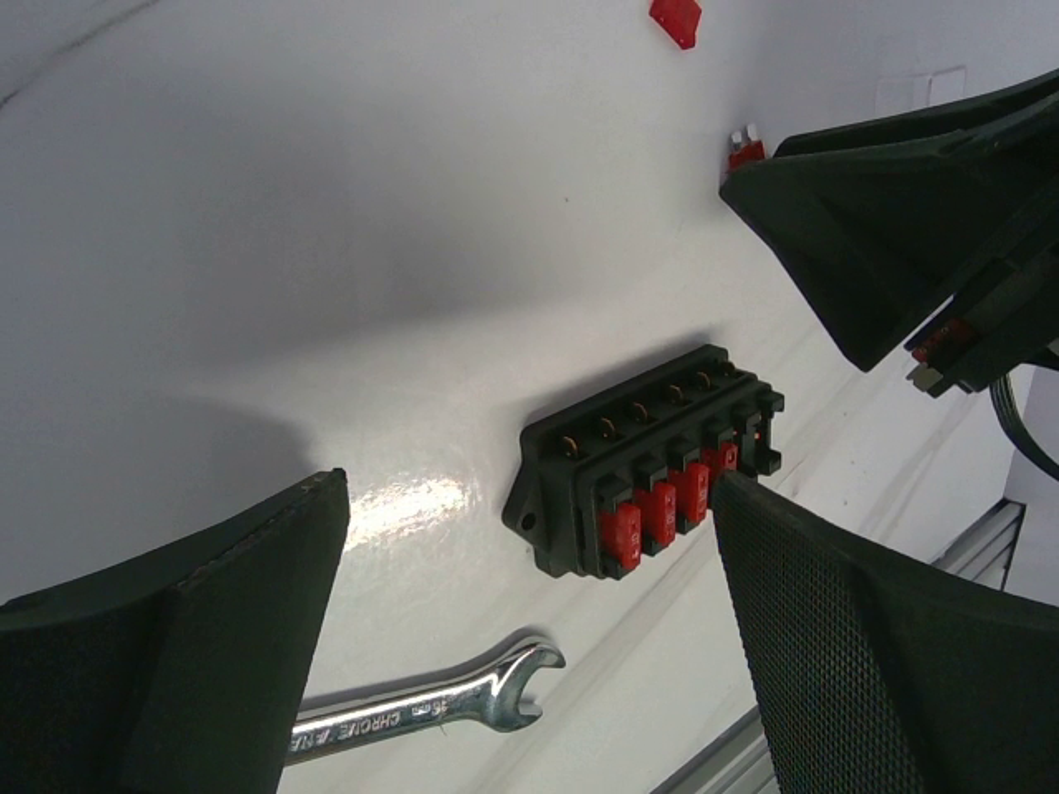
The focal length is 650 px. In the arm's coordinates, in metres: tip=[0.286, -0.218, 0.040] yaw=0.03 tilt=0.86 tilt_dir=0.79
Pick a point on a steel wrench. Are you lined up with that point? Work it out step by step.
Steel wrench: at (483, 695)
Going straight down, the gripper lands at: (423, 435)
Offset right in the picture ≈ 0.013 m
Offset up in the picture ≈ -0.091 m
Picture right, in the arm's axes = (cos(yaw), sin(yaw)) = (cos(0.03), sin(0.03)) = (1.000, 0.030)
Picture up, in the arm's axes = (-sin(yaw), cos(yaw)) = (-0.030, 1.000)
Move = offset right · picture right + offset up · picture up = 0.013 · (1.000, 0.030) + (-0.091) · (-0.030, 1.000) = (0.016, -0.091) m
New position = tip + move = (0.286, -0.218) + (0.016, -0.091) = (0.302, -0.309) m
Distance to move = √(0.016² + (-0.091)²) = 0.092 m
Lined up (within 0.02 m)? 0.092 ≥ 0.02, so no
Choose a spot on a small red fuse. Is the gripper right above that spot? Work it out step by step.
Small red fuse: at (692, 483)
Going straight down, the gripper lands at: (423, 435)
Offset right in the picture ≈ 0.071 m
Offset up in the picture ≈ -0.023 m
Picture right, in the arm's axes = (cos(yaw), sin(yaw)) = (cos(0.03), sin(0.03)) = (1.000, 0.030)
Picture up, in the arm's axes = (-sin(yaw), cos(yaw)) = (-0.030, 1.000)
Move = offset right · picture right + offset up · picture up = 0.071 · (1.000, 0.030) + (-0.023) · (-0.030, 1.000) = (0.072, -0.021) m
New position = tip + move = (0.286, -0.218) + (0.072, -0.021) = (0.358, -0.239) m
Distance to move = √(0.072² + (-0.021)²) = 0.075 m
Lined up (within 0.02 m)? 0.075 ≥ 0.02, so no
